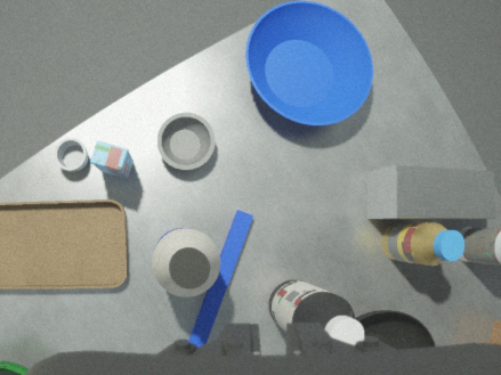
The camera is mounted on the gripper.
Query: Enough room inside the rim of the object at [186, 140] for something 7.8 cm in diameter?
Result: No.
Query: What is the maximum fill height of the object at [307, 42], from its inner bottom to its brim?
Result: ~4.4 cm.
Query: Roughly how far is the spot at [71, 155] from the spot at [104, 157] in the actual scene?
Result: ~9.0 cm.
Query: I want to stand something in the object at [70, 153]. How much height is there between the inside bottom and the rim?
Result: ~2.3 cm.
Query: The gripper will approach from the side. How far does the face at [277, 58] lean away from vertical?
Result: ~90 deg.
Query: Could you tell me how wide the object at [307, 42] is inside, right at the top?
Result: ~13.8 cm.
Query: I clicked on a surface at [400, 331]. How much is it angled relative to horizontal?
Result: ~35 deg.
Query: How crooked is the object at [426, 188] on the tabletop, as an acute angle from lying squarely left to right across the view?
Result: ~0 deg.
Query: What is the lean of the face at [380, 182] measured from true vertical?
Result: ~0 deg.
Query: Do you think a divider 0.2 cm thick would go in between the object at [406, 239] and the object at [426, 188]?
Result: Yes.
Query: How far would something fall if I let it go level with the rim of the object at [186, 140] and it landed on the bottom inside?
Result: ~2.3 cm.
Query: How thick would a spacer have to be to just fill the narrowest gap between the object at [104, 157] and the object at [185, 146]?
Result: ~2.7 cm.
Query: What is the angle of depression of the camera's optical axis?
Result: ~78 deg.
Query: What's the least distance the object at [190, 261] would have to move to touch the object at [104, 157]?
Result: ~6.9 cm.
